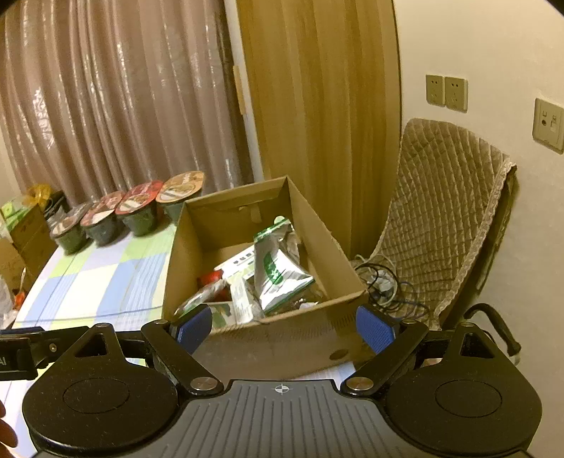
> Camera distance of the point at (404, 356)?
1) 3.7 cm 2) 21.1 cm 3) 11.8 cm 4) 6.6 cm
4
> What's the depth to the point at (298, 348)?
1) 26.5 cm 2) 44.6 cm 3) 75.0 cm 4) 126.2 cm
1
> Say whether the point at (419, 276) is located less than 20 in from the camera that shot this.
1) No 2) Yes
1
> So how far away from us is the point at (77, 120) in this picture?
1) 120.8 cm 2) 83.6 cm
1
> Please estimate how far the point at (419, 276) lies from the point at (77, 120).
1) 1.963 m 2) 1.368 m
1
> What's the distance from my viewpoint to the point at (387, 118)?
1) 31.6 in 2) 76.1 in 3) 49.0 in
1
